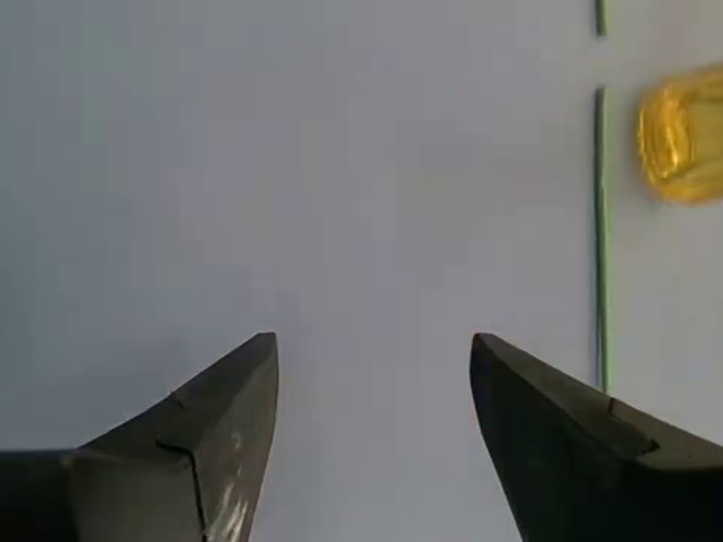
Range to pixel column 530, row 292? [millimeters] 217
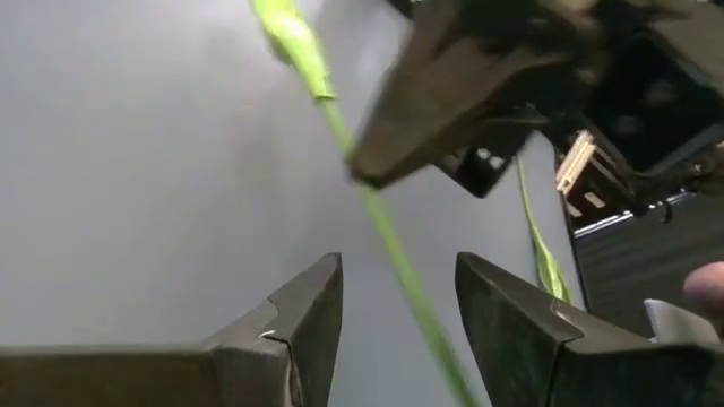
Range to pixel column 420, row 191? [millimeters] 318
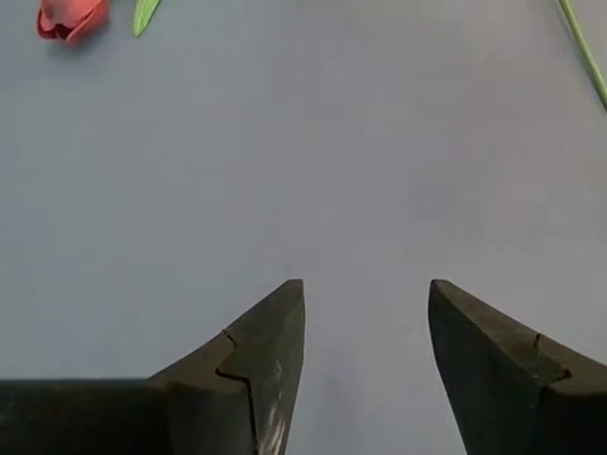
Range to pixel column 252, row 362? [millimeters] 63
